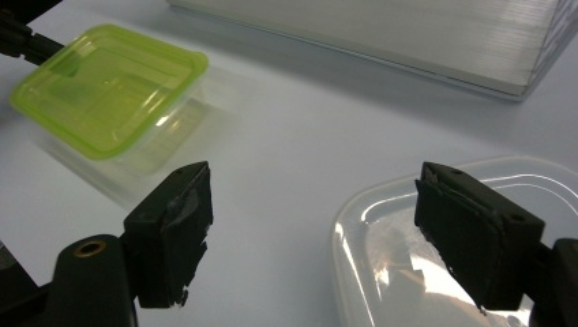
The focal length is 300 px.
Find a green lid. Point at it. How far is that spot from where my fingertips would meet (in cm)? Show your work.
Where the fingertips would meet: pixel (311, 180), depth ≈ 11.2 cm
Green lid: pixel (139, 70), depth ≈ 25.2 cm
Forward = object depth − fingertip depth = 25.2 − 11.2 = 14.0 cm
Right of the fingertips ≈ -13.6 cm
Down from the fingertips ≈ -8.6 cm
Straight-line distance = √(forward² + right² + down²) = √(14.0² + (-13.6)² + (-8.6)²) = 21.3 cm
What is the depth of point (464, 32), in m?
0.246
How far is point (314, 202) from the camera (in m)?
0.206
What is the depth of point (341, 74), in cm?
26.4
